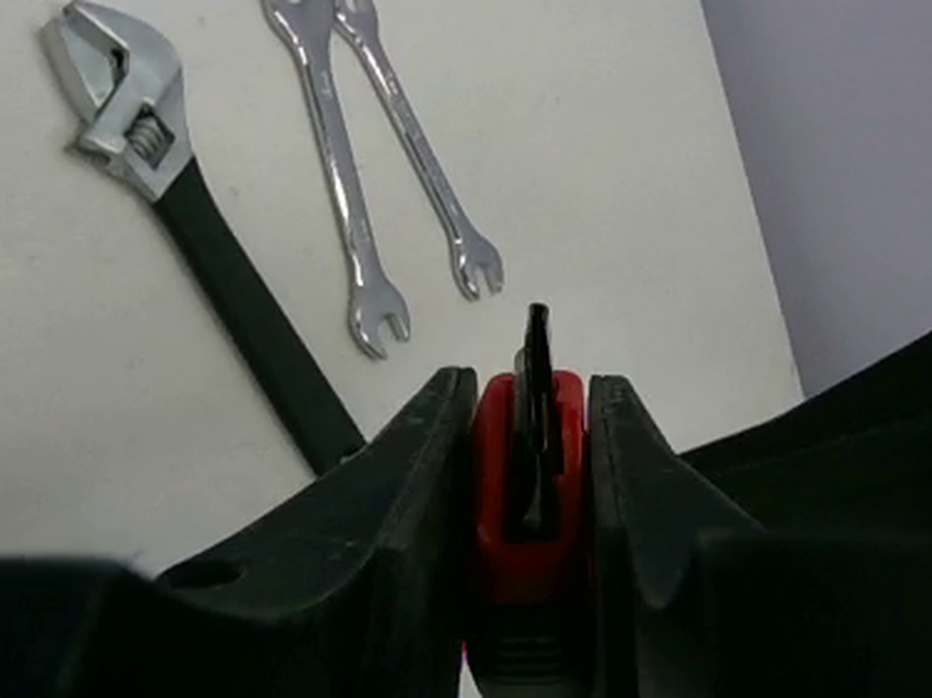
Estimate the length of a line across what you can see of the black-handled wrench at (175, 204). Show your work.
Real size ~ 15.1 cm
Endpoints: (77, 0), (281, 423)
Size in pixels = sqrt((281 - 77)**2 + (423 - 0)**2) = 470 px
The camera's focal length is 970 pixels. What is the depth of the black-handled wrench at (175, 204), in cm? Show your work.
Distance from the camera = focal length * real size / size in pixels = 970 * 15.1 / 470 = 31.2 cm
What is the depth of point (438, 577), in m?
0.08
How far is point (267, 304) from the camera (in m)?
0.34
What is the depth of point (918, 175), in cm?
69.9
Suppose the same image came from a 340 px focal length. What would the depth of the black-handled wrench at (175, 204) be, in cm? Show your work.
Distance from the camera = focal length * real size / size in pixels = 340 * 15.1 / 470 = 10.9 cm
